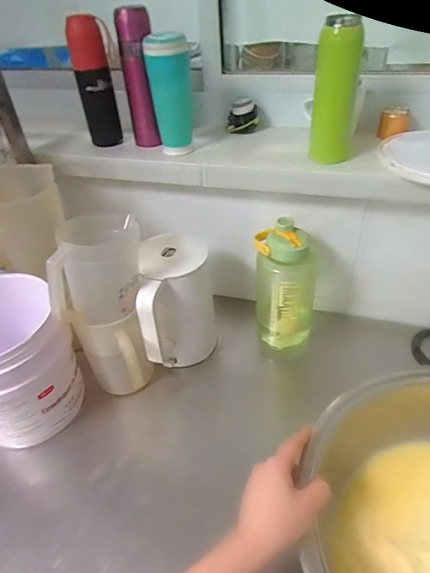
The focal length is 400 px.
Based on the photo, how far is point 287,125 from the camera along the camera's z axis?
33.95 inches

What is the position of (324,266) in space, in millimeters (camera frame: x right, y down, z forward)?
(224, -42, 817)

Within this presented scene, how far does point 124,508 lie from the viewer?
610 millimetres

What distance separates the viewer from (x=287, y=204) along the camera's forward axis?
77.3cm

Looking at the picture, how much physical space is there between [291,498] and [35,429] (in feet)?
1.540

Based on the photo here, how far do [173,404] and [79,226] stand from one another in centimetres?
37.4

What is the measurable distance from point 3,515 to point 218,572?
422 millimetres

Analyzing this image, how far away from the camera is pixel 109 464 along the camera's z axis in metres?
0.663

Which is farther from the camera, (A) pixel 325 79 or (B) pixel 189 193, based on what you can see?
(B) pixel 189 193

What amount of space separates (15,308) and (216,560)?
1.820ft

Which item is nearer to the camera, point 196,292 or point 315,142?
point 315,142

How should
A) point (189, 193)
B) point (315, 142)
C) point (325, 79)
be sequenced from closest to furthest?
point (325, 79) < point (315, 142) < point (189, 193)

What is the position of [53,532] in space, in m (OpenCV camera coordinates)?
(-0.240, 0.364, 0.592)

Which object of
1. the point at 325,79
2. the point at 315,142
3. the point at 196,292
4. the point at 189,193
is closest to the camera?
the point at 325,79

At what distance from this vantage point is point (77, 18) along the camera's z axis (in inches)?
28.85

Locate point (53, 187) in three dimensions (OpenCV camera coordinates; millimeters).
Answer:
(-291, -177, 718)

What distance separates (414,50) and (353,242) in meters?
0.360

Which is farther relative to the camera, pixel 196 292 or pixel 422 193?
pixel 196 292

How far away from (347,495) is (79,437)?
45.0 cm

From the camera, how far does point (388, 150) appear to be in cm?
69.1

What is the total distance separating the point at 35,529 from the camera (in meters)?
0.599

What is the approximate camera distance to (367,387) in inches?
20.98

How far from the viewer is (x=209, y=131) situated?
0.883m
